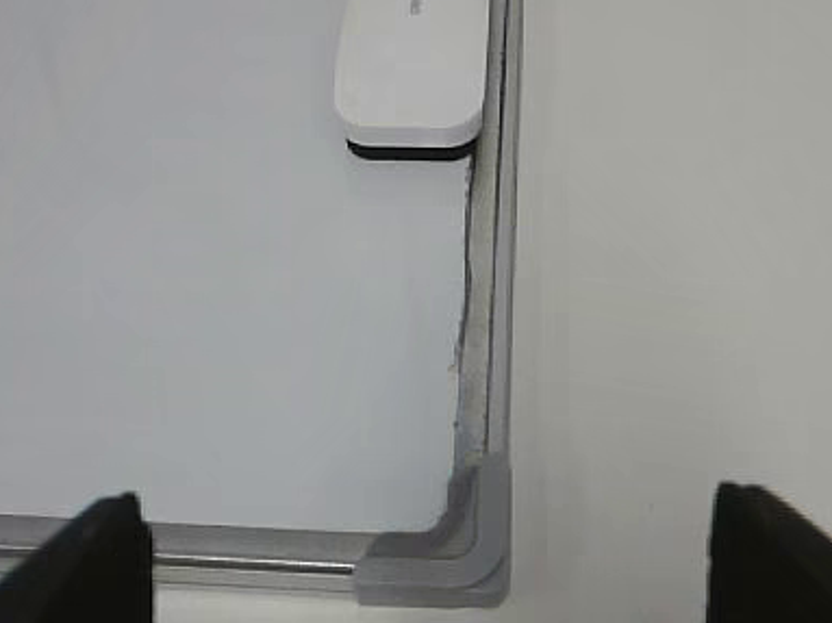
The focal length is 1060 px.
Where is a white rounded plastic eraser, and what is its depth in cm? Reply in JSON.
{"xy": [413, 46], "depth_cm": 44.0}
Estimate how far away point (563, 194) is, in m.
0.43
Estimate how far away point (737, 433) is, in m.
0.36
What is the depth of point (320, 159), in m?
0.44
